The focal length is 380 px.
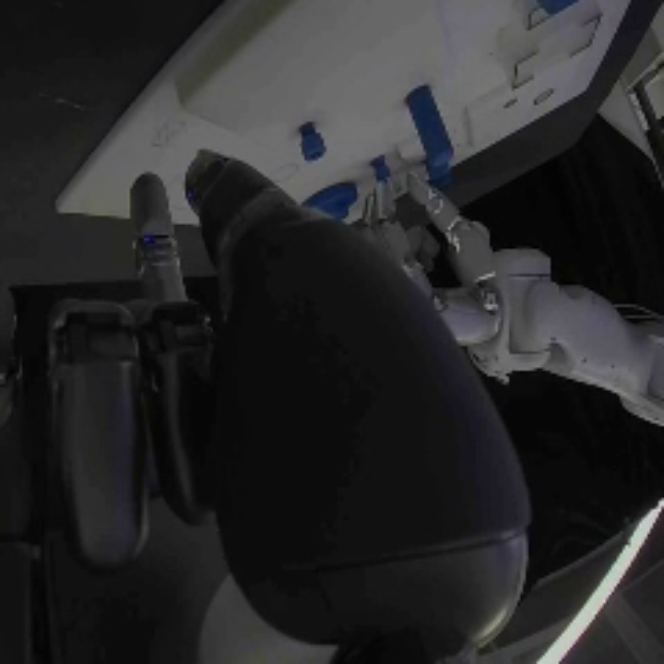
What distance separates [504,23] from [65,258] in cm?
34.6

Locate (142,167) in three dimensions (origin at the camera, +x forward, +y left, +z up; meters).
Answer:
(0.174, 0.101, 0.071)

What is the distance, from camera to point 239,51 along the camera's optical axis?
0.114m

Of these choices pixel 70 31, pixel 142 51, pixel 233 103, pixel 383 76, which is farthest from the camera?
pixel 383 76

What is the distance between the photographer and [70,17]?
0.275ft

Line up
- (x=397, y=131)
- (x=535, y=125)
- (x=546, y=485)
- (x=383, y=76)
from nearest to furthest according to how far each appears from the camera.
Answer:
(x=383, y=76) < (x=397, y=131) < (x=535, y=125) < (x=546, y=485)

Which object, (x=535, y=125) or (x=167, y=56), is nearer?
(x=167, y=56)

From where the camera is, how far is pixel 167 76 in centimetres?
12.5

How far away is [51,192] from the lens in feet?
0.530

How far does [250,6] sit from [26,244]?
0.687 ft

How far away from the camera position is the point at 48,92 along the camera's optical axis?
10.5 cm

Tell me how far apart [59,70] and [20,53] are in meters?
0.017

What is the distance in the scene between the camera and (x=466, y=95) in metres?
0.266

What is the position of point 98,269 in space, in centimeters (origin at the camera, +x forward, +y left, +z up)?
(29.3, 21.3, 4.2)

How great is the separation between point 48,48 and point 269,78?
0.290 ft

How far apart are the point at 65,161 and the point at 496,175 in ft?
2.210

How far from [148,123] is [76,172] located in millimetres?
56

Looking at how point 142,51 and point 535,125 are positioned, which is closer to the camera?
point 142,51

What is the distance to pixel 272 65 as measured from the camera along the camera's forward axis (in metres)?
0.128

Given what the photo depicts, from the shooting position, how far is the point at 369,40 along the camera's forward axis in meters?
0.139

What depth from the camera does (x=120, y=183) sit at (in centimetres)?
17.8

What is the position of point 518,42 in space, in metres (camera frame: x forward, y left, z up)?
(0.191, -0.124, 0.133)

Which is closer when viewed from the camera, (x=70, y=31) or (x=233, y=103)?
(x=70, y=31)
